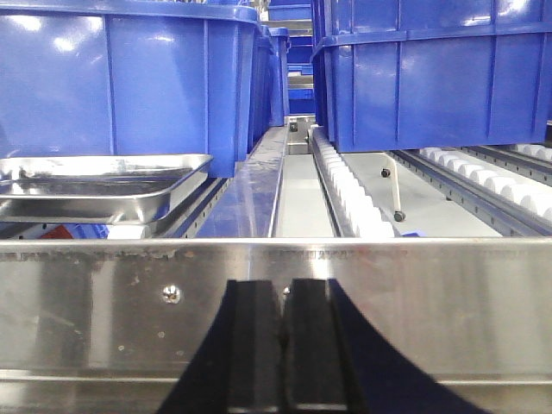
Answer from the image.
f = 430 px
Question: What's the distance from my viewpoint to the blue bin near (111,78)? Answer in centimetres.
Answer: 43.5

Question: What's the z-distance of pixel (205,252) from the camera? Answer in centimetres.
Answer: 20.4

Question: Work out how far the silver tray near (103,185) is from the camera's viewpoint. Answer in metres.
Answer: 0.418

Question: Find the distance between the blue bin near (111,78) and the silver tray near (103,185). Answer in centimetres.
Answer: 11.1

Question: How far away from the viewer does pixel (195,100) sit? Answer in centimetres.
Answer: 43.6

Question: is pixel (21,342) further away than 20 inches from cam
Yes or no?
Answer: No

